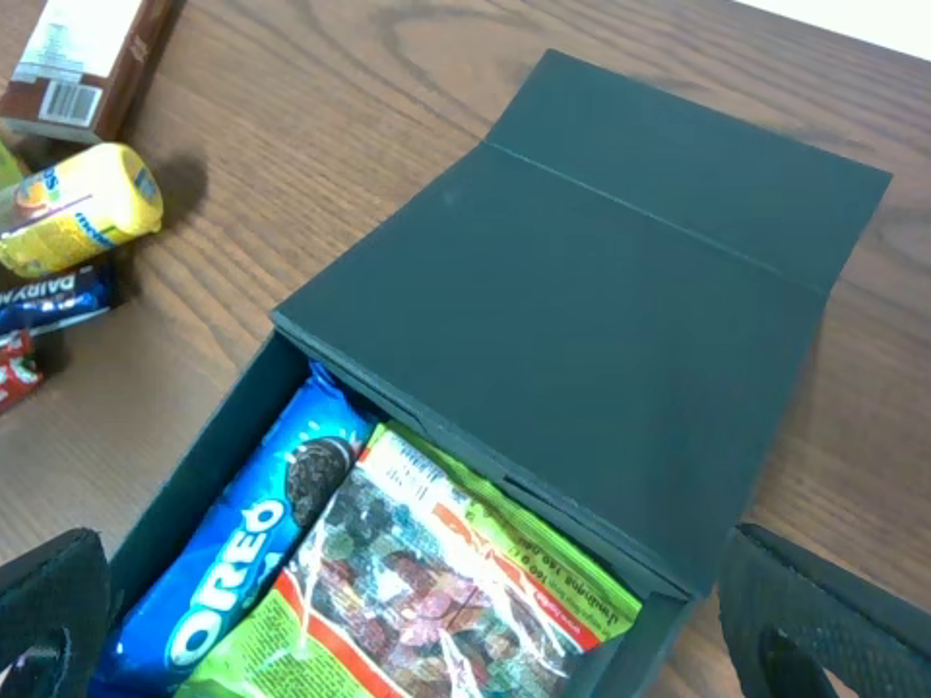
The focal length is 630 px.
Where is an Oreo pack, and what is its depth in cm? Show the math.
Location: (225, 563)
Edge pixels: (203, 522), (274, 575)
Apparent size = sqrt((274 - 203)^2 + (575 - 522)^2) = 89 px
Actual size: about 4.2 cm
Depth = focal length * actual size / apparent size = 630 * 4.2 / 89 = 29.7 cm
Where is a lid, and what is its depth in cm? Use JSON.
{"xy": [604, 253], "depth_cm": 31.7}
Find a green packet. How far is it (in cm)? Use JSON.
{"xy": [429, 580], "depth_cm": 28.3}
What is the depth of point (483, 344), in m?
0.273
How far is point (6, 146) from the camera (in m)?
0.456
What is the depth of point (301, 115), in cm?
41.2
